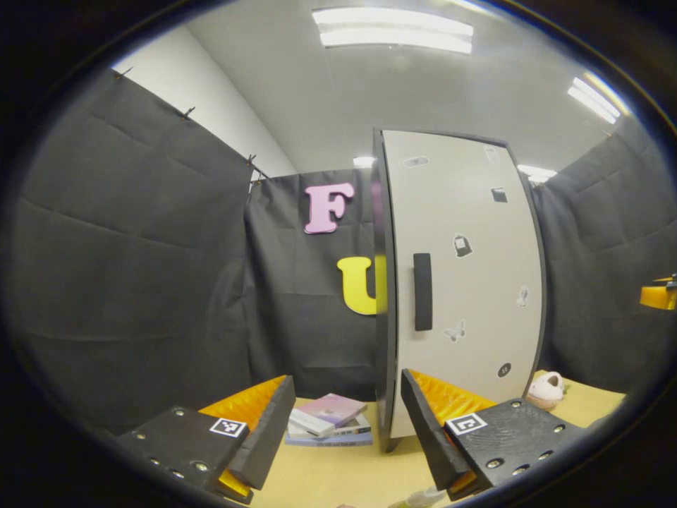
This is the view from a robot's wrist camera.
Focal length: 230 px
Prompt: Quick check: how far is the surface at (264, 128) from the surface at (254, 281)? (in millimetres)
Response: Approximately 2323 mm

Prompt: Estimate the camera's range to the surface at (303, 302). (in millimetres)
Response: Approximately 1085 mm

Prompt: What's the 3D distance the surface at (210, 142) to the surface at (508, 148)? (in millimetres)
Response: Approximately 1343 mm

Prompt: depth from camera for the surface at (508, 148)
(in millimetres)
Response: Approximately 434 mm

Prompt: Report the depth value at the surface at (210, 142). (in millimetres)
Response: Approximately 948 mm

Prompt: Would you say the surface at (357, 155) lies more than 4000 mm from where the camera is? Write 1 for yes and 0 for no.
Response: 0

